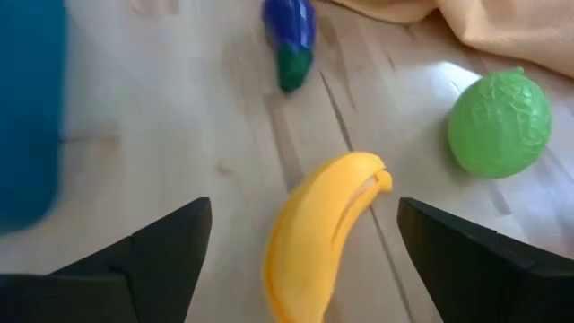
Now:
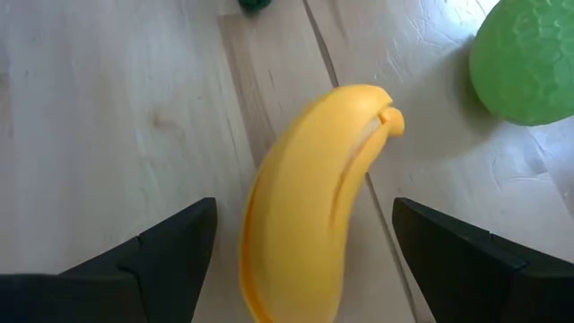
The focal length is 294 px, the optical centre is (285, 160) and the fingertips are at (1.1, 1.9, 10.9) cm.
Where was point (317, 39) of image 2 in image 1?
[335, 113]
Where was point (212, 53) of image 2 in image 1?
[259, 120]
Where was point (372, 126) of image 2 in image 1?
[368, 182]
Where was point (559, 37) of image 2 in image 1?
[500, 121]
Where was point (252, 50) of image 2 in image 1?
[287, 119]
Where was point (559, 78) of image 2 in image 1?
[502, 148]
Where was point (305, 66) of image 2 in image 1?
[326, 132]
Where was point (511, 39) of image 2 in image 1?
[471, 119]
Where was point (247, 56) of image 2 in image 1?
[284, 124]
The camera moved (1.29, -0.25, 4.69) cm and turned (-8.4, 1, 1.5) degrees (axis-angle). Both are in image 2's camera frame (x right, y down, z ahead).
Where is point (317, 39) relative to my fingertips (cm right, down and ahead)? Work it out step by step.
In image 1: (335, 113)
Lens distortion: small
With the camera's turn undone = (335, 113) rotated by (8.4, -1, -1.5) degrees = (330, 66)
Parallax in y = 66 - 39 = 27 px
Pixels from centre = 66 - 160 = -94 px
Depth = (focal length * move down - pixels from centre * move ahead) / parallax = (294 * (-0.25) - (-94) * 4.69) / 27 = (-73.5 - (-440.86)) / 27 = 367.36 / 27 = 13.6 cm
Right of the camera = (x - centre x) * depth / focal length = (317 - 285) * 13.6 / 294 = 1.5 cm
Down from the camera = (y - centre y) * depth / focal length = (39 - 160) * 13.6 / 294 = -5.6 cm
From the fingertips = (right, down, depth) - fingertips = (1.5, -5.6, 13.6) - (1.1, 1.9, 10.9) = (0.4, -7.5, 2.7) cm
Between the fingers? no
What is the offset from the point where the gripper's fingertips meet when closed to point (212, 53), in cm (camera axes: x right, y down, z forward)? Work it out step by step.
In image 1: (259, 120)
Lens distortion: small
With the camera's turn undone = (259, 120) rotated by (8.4, -1, -1.5) degrees = (251, 76)
Parallax in x = 251 - 212 = 39 px
Pixels from centre = 251 - 285 = -34 px
Depth = (focal length * move right - pixels from centre * move ahead) / parallax = (294 * 1.29 - (-34) * 4.69) / 39 = (379.26 - (-159.46)) / 39 = 538.72 / 39 = 13.8 cm
Right of the camera = (x - centre x) * depth / focal length = (212 - 285) * 13.8 / 294 = -3.4 cm
Down from the camera = (y - centre y) * depth / focal length = (53 - 160) * 13.8 / 294 = -5.0 cm
From the fingertips = (right, down, depth) - fingertips = (-3.4, -5.0, 13.8) - (1.1, 1.9, 10.9) = (-4.5, -6.9, 2.9) cm
Between the fingers? no
